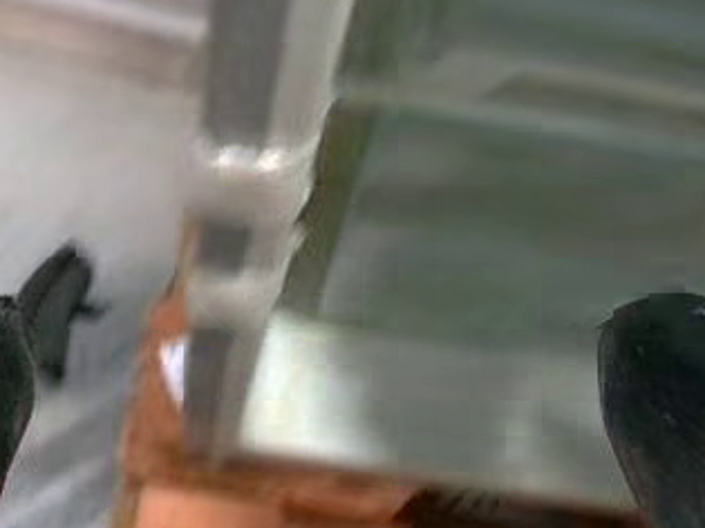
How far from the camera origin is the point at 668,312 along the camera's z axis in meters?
0.09

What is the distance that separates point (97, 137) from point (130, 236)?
10.9 centimetres

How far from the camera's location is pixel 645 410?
92mm

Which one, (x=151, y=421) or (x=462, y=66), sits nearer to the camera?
(x=462, y=66)

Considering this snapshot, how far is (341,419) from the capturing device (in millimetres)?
518

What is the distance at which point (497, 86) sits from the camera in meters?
0.34

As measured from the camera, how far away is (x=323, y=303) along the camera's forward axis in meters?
0.52

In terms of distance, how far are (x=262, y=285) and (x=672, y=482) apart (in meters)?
0.23

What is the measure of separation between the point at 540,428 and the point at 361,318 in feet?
0.40

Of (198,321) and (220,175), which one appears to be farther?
(198,321)

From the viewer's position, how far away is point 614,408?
0.331 feet

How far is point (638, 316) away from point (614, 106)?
272 mm

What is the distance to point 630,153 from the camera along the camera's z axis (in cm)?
37.1

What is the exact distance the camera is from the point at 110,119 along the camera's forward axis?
859 mm

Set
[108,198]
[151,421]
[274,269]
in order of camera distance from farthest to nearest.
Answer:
1. [108,198]
2. [151,421]
3. [274,269]

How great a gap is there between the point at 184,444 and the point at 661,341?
44.4cm

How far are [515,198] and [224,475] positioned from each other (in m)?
0.31

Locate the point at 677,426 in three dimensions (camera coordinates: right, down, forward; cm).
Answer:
(3.0, 1.5, 8.6)

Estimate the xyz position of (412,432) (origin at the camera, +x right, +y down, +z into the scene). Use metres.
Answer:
(0.034, 0.098, 0.522)

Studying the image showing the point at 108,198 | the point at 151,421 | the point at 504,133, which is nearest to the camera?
the point at 504,133

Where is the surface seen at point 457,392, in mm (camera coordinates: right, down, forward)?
(60, 76, 536)

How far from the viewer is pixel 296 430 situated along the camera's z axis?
1.670 feet
